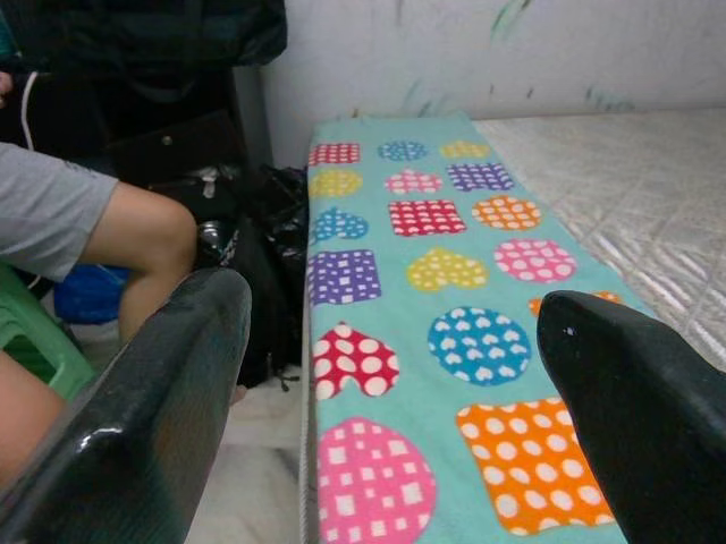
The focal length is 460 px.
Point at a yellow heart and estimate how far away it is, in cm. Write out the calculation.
Location: (442, 266)
Opposite edges: (407, 269), (486, 269)
Span in pixels = 486 - 407 = 79 px
Physical span ≈ 12.4 cm
Distance from the camera = focal length * physical span / span in pixels = 460 * 12.4 / 79 = 72.2 cm
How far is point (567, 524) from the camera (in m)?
0.408
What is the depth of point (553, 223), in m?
0.854
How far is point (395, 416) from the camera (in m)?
0.507
